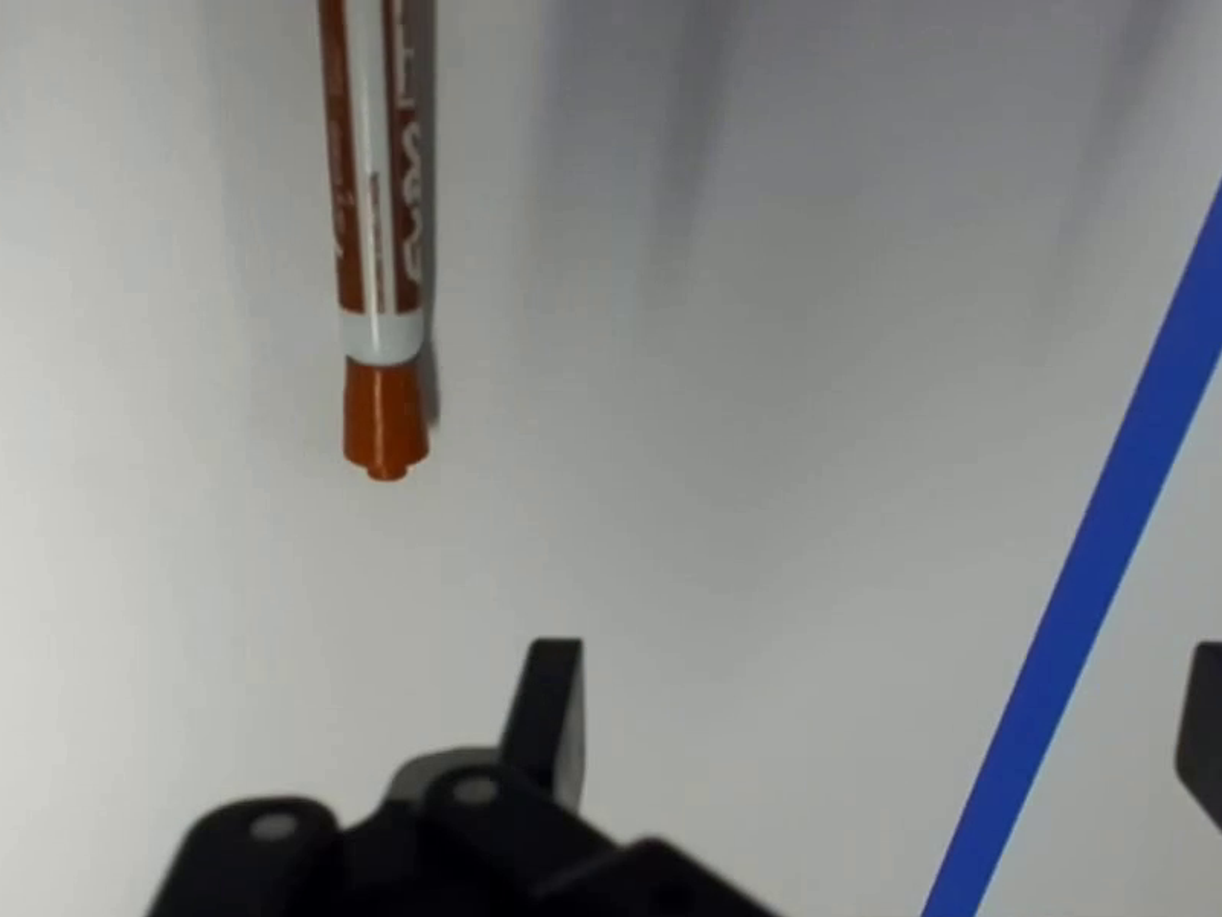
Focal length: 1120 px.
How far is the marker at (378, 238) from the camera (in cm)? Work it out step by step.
Physical span ≈ 1.7 cm
Opposite edges: (336, 241), (423, 236)
Apparent span = √((423 - 336)² + (241 - 236)²) = 87 px
Depth = focal length · physical span / apparent span = 1120 · 1.7 / 87 = 21.9 cm
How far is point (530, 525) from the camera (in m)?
0.28
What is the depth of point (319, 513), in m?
0.26
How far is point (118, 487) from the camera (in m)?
0.24
